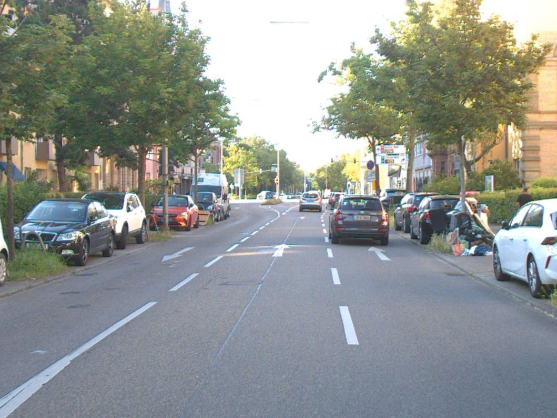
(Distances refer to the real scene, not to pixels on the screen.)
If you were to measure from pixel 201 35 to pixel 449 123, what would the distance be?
10656 millimetres

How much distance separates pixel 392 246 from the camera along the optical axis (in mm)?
25511

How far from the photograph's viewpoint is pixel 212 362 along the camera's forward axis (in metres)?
7.71

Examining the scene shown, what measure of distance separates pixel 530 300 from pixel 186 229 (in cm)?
2485

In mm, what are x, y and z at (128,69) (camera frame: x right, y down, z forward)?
(-4920, -4357, 27817)

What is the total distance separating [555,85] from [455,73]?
3092 centimetres

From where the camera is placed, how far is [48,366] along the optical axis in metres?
7.81

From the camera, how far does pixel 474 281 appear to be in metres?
15.8

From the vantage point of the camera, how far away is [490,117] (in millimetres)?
23785

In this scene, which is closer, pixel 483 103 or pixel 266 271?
pixel 266 271

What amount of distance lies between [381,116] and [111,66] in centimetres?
2604

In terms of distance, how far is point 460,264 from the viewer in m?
19.3

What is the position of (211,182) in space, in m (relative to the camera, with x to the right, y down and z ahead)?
(-3.96, -1.46, 49.85)

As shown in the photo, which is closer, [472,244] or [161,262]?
[161,262]

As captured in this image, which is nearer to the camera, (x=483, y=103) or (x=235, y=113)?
(x=483, y=103)

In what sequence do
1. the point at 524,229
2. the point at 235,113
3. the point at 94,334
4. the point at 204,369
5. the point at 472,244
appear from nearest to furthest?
1. the point at 204,369
2. the point at 94,334
3. the point at 524,229
4. the point at 472,244
5. the point at 235,113

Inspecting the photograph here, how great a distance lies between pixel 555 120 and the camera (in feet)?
167

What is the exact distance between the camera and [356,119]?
50.3m

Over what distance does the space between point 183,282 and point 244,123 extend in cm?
2957

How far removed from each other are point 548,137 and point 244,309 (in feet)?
143

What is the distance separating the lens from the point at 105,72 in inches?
1228

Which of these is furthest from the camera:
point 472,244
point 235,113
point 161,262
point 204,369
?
point 235,113

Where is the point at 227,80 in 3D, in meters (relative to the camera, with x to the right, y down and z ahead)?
(-1.84, -4.41, 30.54)
